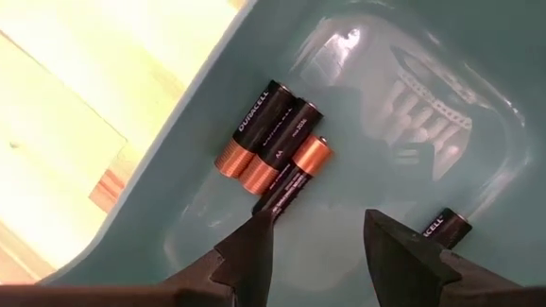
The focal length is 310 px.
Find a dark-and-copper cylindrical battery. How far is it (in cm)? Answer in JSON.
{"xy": [314, 154], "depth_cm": 13.9}
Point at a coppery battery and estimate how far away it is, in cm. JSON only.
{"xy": [448, 230], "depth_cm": 14.0}
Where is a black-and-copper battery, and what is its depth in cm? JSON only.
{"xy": [274, 103], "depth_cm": 13.7}
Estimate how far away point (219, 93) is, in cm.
12.0
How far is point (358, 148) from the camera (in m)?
0.147
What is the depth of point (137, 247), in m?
0.156
